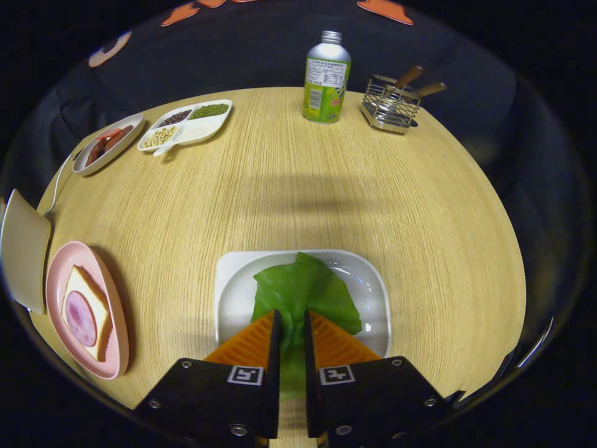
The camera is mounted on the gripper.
Is the white tray @ (237, 274) out past 20cm from the camera? Reply YES or NO.
NO
how about the surface at (186, 111), is it farther than 68cm from the camera
Reply YES or NO.
NO
What's the camera-distance offset of the surface at (461, 282) beyond the surface at (260, 320)?
3.1cm
Camera distance of the wooden table @ (293, 186)?
21.3cm
What's the depth to the surface at (249, 129)?
27.8cm
depth from camera for the surface at (278, 234)
18.3cm
Please give distance of the white tray @ (237, 274) from the wooden table @ (293, 186).
11.7cm
How far is the surface at (167, 251) from the surface at (278, 234)?
11.4cm
